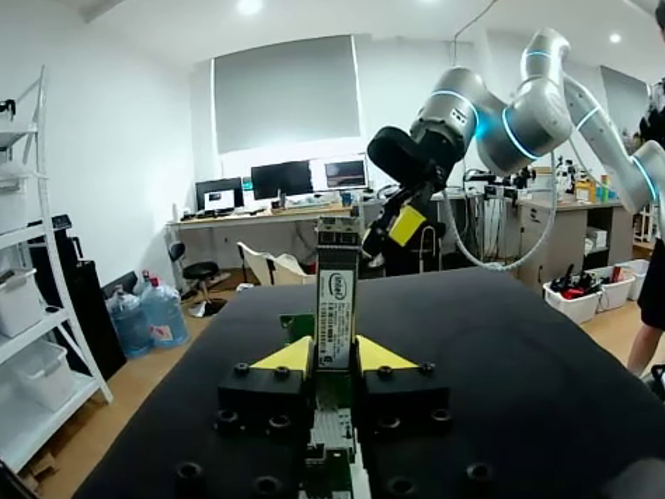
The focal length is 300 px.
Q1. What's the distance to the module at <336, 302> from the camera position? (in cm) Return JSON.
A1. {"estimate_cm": 10.9}

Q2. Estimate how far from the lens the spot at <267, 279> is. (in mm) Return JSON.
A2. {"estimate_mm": 1613}

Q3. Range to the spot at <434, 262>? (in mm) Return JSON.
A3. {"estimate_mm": 2415}

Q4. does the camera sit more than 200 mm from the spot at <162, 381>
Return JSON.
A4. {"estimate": true}

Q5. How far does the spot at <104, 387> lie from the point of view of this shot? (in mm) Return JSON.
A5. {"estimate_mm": 1103}

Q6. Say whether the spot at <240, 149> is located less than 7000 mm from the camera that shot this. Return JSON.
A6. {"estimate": true}

